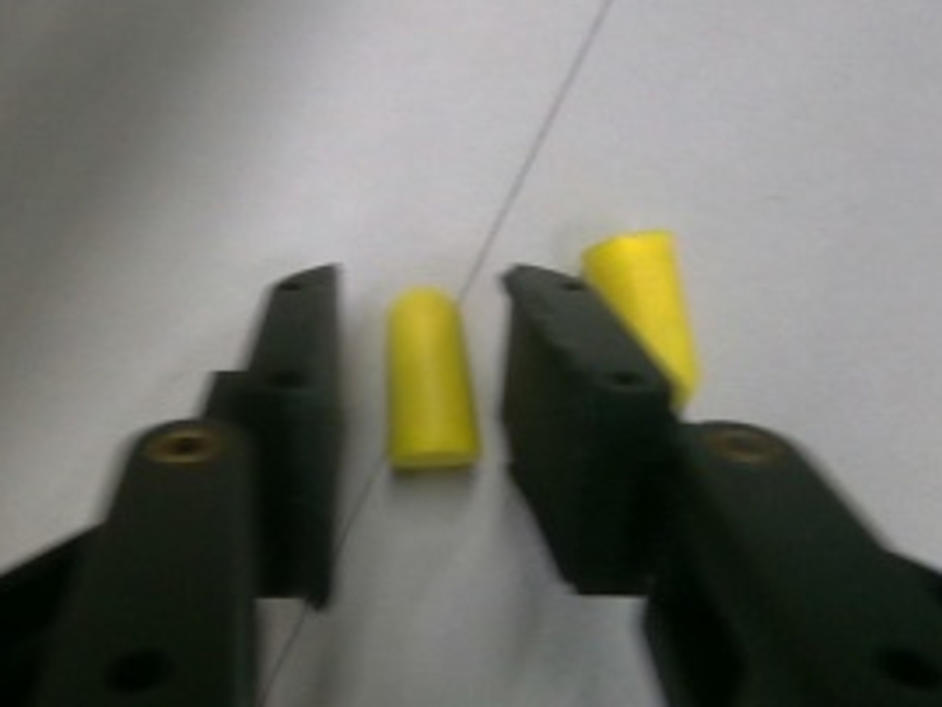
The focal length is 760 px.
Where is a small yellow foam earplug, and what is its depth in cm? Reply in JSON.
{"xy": [435, 428], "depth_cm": 9.6}
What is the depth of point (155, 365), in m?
0.109
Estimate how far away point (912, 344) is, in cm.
11.3
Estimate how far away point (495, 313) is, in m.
0.112
